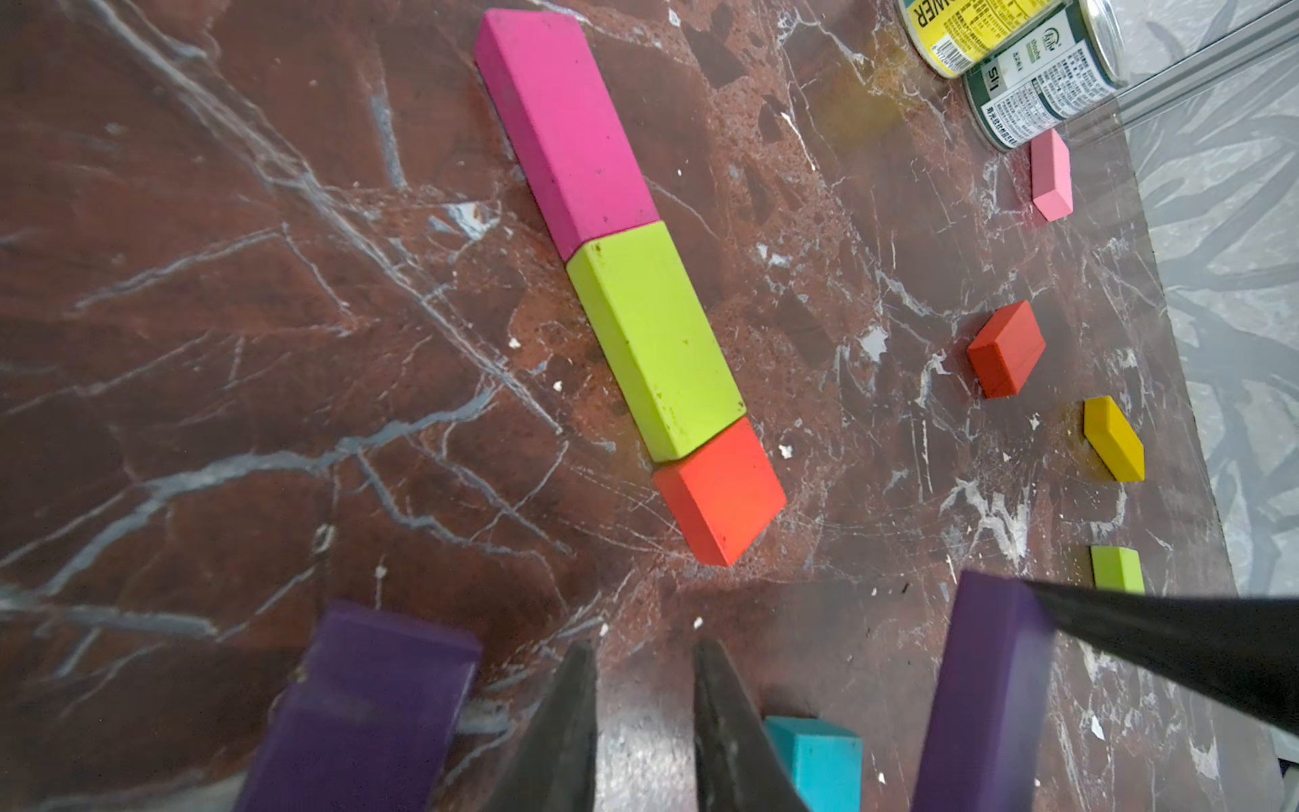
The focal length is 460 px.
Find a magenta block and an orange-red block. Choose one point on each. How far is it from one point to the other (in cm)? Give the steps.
Magenta block: pixel (563, 126), depth ≈ 12.2 cm
Orange-red block: pixel (720, 493), depth ≈ 12.8 cm
Gap across the image ≈ 10.2 cm
Depth gap = 12.8 − 12.2 = 0.6 cm
Straight-line distance = √(gap across the image² + depth gap²) = √(10.2² + 0.6²) = 10.2 cm
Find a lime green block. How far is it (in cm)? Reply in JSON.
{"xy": [653, 344], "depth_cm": 12.5}
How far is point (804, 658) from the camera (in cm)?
15.3
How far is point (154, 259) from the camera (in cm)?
8.7
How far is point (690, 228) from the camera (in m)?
0.160
